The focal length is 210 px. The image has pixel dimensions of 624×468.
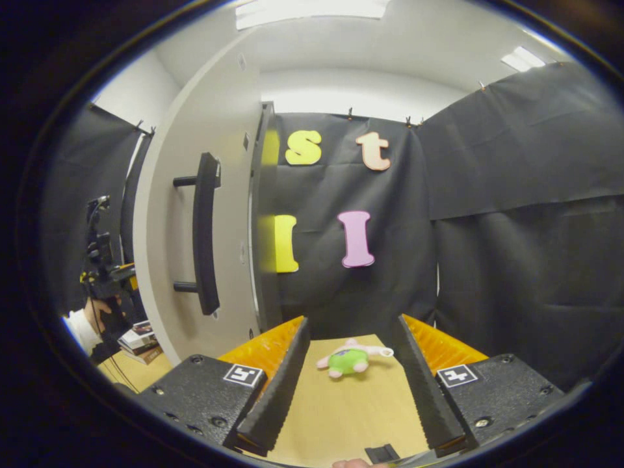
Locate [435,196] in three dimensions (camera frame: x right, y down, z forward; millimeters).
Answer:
(797, -290, 1168)

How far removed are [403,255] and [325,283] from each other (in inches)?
21.33

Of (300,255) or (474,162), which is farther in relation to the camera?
(300,255)

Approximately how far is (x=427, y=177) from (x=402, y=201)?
0.29m

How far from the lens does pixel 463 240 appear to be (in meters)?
0.94

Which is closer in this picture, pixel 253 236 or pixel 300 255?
pixel 253 236

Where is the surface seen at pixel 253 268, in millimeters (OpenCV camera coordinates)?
(-176, 113, 595)

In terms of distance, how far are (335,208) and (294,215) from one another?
255mm

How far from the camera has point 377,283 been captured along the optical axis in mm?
1223

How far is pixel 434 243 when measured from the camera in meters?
1.21

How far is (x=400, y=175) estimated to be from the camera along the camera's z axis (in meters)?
1.26

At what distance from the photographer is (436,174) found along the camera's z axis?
1.12 meters

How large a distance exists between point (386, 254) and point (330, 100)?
1391mm

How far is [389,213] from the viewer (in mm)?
1264

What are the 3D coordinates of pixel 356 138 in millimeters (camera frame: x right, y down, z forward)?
(283, -771, 1295)

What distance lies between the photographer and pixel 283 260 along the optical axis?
1229 mm

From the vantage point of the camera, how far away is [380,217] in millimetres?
1243

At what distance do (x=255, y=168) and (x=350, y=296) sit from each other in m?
0.99

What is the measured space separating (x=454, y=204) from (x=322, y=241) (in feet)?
2.75

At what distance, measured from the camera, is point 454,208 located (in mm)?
993

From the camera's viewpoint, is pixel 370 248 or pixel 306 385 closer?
pixel 306 385
